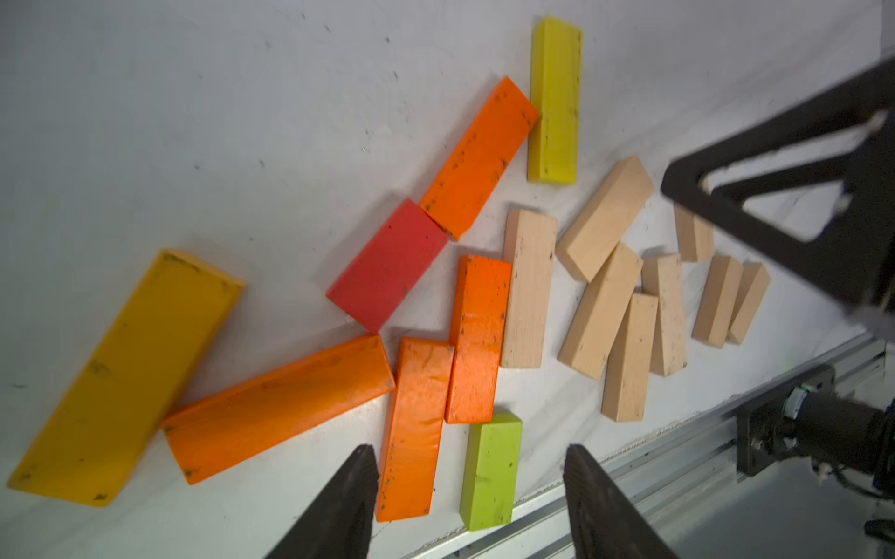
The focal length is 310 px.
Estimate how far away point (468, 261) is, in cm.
17.2
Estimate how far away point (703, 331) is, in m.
0.276
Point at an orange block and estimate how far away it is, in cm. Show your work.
Location: (411, 436)
Edge pixels: (384, 428), (441, 436)
Size in pixels = √((441 - 384)² + (436 - 428)²) = 58 px
True size ≈ 3.1 cm
Distance = focal length × true size / size in pixels = 310 × 3.1 / 58 = 16.6 cm
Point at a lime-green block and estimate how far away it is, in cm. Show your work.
Location: (491, 469)
Edge pixels: (465, 467), (517, 474)
Size in pixels = √((517 - 465)² + (474 - 467)²) = 52 px
True size ≈ 3.3 cm
Distance = focal length × true size / size in pixels = 310 × 3.3 / 52 = 19.7 cm
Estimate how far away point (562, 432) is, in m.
0.227
